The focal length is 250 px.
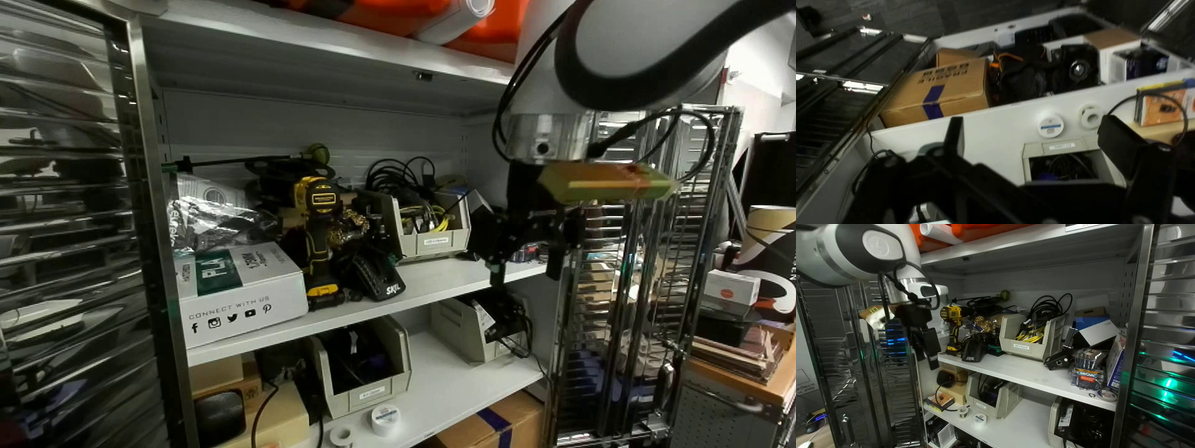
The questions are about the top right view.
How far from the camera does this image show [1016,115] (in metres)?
0.630

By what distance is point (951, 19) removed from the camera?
1.535 meters

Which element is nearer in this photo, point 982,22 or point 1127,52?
point 1127,52

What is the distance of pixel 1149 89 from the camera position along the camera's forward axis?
1.889 feet

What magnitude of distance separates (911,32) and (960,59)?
67.3 centimetres

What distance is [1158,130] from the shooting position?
58.6 cm

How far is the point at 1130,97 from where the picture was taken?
593 mm

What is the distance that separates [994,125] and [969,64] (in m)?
0.416

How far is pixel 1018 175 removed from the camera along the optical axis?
0.720 metres

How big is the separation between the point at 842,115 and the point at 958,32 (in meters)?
1.037

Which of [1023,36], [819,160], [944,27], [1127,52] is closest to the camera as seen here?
[819,160]

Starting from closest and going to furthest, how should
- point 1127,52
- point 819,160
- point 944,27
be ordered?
1. point 819,160
2. point 1127,52
3. point 944,27

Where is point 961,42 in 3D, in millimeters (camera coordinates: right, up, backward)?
(-196, 405, -1430)

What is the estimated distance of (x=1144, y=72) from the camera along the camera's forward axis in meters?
0.712

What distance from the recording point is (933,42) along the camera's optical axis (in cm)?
139.4

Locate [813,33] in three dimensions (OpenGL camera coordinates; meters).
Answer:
(-1.142, 0.494, -1.555)

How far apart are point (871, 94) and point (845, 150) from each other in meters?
0.255

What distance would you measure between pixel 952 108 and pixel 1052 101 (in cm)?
30.2

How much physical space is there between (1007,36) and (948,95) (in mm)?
734

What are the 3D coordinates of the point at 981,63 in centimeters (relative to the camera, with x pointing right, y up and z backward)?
(-5.2, 18.6, -95.2)

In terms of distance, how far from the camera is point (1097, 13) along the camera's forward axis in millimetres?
1101

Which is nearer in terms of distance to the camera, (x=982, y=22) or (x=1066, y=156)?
(x=1066, y=156)
